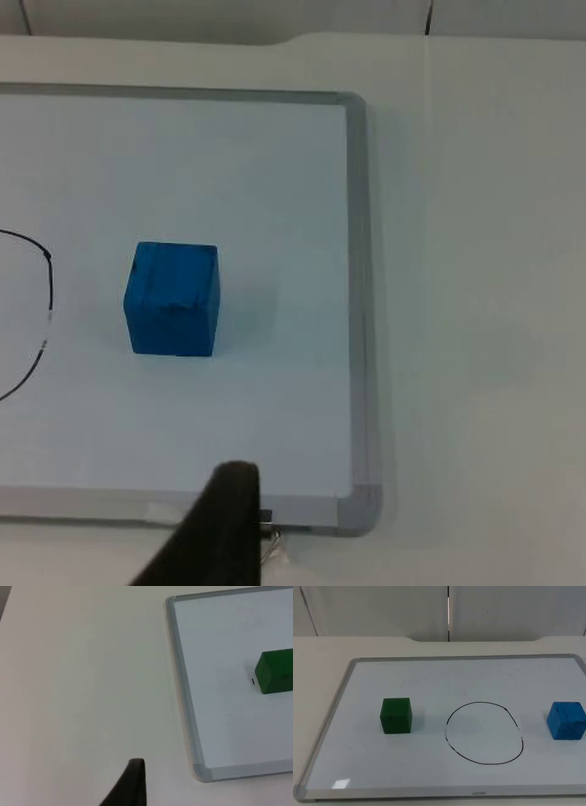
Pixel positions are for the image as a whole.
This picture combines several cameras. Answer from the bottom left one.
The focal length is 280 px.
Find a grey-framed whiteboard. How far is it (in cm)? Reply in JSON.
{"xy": [183, 700], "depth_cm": 45.9}
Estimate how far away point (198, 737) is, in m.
0.421
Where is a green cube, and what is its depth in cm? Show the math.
Position in the image: (275, 671)
Edges: (272, 650), (277, 692)
Span in pixels = sqrt((277 - 272)^2 + (692 - 650)^2) = 42 px
Actual span: about 6.7 cm
Depth = focal length * actual span / span in pixels = 280 * 6.7 / 42 = 44.7 cm
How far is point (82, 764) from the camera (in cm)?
41.0
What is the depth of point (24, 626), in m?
0.572
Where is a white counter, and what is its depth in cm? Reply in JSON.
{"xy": [82, 678], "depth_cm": 49.5}
